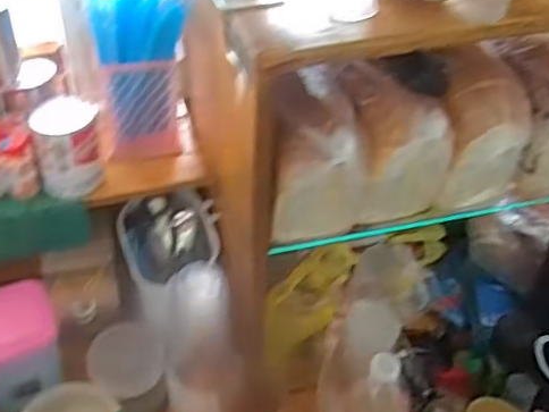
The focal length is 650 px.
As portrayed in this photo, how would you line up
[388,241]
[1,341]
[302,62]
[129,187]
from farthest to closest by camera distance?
1. [388,241]
2. [129,187]
3. [1,341]
4. [302,62]

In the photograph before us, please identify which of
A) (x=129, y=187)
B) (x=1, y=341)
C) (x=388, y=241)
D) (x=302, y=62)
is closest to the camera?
(x=302, y=62)

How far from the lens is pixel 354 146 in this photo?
61.9 cm

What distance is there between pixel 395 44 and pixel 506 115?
0.500ft

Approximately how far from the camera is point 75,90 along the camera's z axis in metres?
0.880

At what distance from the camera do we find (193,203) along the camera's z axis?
868mm

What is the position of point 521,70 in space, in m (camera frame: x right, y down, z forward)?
(0.265, -0.146, 0.702)

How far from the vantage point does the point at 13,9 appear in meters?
0.743

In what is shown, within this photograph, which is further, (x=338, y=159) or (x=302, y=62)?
(x=338, y=159)

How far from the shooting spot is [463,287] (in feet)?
3.088

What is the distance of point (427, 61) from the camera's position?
0.643 m

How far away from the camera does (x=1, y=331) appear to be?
75.4cm

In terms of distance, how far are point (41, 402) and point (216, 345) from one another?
198mm

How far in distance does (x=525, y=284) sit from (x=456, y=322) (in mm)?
104

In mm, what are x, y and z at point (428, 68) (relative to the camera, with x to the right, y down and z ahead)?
(152, -137, 644)

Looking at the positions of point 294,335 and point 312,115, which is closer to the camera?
point 312,115

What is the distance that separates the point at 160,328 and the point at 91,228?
0.154 metres

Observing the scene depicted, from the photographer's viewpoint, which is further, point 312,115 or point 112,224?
point 112,224

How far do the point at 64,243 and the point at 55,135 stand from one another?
0.488 feet

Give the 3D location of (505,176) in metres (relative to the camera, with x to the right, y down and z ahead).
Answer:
(0.247, -0.033, 0.713)

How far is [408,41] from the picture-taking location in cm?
57.2

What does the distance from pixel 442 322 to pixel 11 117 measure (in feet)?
2.047

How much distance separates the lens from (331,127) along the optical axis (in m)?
0.600
